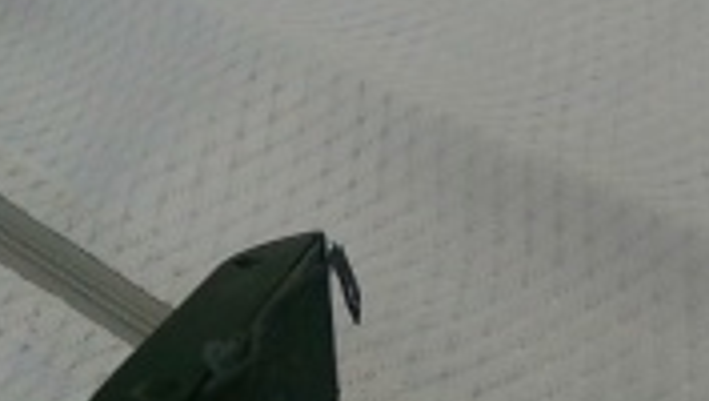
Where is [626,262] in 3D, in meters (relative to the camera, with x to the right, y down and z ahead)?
(0.057, 0.013, 0.176)

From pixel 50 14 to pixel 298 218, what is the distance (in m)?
0.099

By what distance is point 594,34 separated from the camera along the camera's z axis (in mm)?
218

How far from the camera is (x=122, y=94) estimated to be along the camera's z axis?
229mm

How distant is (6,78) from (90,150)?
36 millimetres

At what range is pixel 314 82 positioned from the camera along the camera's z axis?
221 mm

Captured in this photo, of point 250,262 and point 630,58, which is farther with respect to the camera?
point 630,58

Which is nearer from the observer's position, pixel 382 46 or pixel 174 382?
pixel 174 382

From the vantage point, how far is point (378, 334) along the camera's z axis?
176mm

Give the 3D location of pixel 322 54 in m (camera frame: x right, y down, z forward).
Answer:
(-0.007, -0.036, 0.226)

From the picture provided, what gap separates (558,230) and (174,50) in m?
0.111

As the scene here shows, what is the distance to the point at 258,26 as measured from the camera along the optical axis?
0.777 ft

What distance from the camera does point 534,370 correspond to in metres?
0.165

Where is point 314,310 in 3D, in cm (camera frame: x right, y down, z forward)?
(-0.4, 1.2, 9.5)

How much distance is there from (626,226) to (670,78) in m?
0.047

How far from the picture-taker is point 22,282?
0.646ft

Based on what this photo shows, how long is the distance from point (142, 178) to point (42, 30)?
62mm

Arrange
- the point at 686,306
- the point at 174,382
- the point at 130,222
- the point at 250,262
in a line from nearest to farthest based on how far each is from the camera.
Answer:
the point at 174,382
the point at 250,262
the point at 686,306
the point at 130,222

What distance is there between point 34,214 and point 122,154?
0.074 feet

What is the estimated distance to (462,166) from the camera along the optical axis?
197mm

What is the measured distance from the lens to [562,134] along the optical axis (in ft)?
0.652

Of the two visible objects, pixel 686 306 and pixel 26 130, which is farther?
pixel 26 130

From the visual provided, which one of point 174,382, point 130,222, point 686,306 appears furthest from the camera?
point 130,222
